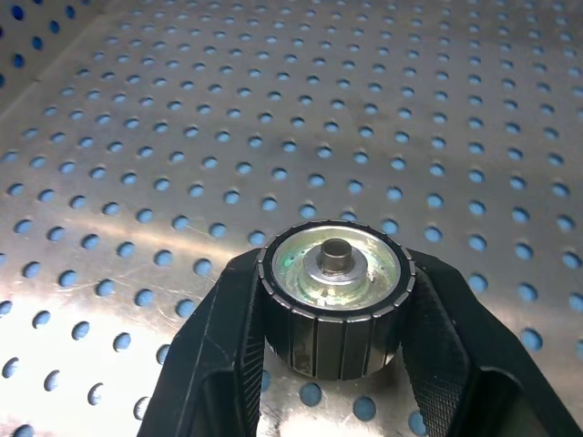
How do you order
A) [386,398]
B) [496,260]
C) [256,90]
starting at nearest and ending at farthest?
[386,398] → [496,260] → [256,90]

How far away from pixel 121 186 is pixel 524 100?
0.200 meters

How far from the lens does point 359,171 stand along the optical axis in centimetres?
15.9

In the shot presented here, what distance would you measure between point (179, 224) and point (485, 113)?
0.509 ft

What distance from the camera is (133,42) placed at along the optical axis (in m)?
0.222

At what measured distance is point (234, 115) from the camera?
18.5cm

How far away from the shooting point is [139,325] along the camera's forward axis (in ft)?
0.404

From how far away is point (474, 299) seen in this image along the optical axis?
7.0cm

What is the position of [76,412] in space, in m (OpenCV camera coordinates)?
(-0.064, 0.059, 0.109)

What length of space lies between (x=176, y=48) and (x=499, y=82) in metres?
0.184

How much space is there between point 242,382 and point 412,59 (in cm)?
20.1

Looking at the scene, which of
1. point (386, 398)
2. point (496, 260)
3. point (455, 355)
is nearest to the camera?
point (455, 355)

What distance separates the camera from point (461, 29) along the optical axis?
21.8 centimetres

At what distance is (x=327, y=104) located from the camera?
0.606 feet

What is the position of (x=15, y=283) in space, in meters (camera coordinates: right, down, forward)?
(-0.100, 0.024, 0.133)

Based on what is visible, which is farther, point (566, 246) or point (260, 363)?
point (566, 246)

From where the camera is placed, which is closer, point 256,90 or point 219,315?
point 219,315

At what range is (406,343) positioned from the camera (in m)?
0.084

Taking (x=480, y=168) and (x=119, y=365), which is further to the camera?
(x=480, y=168)

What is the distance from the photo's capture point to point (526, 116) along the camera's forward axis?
0.578 feet

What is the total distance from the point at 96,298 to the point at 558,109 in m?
0.225

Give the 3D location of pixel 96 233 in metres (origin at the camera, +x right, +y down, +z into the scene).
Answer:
(-0.076, 0.006, 0.144)
